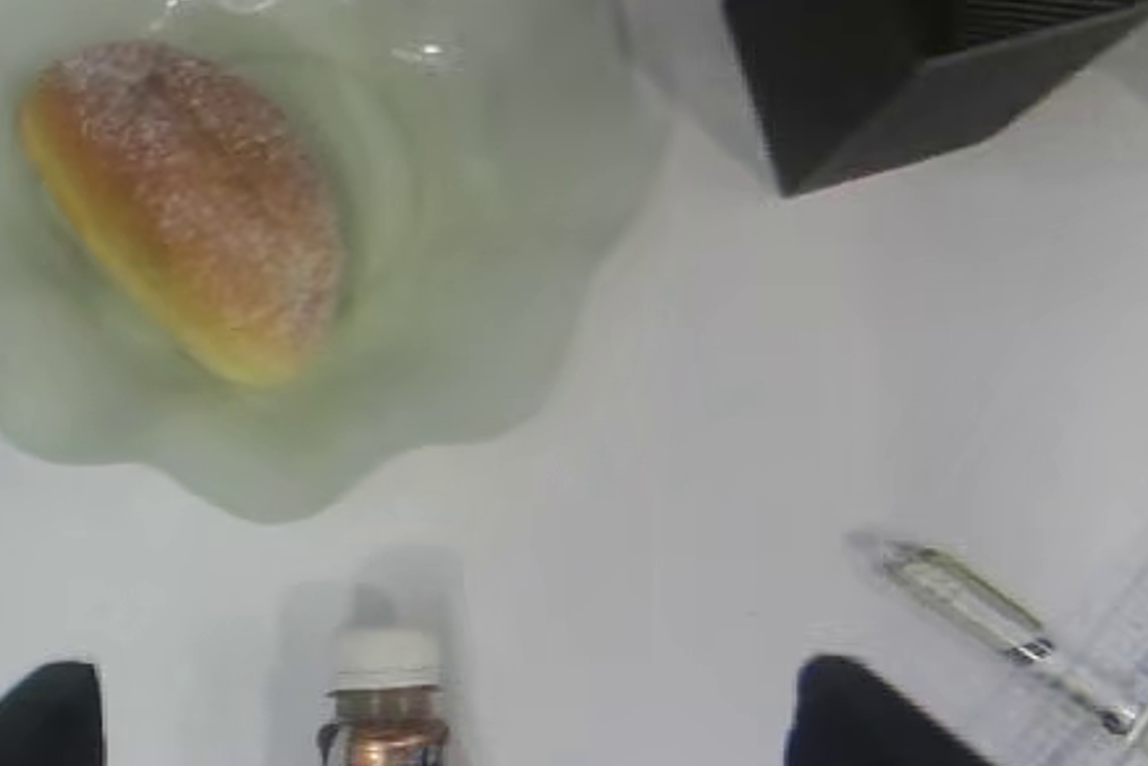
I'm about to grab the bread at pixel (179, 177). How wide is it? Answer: About 6.7 cm
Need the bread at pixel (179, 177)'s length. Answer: About 10.6 cm
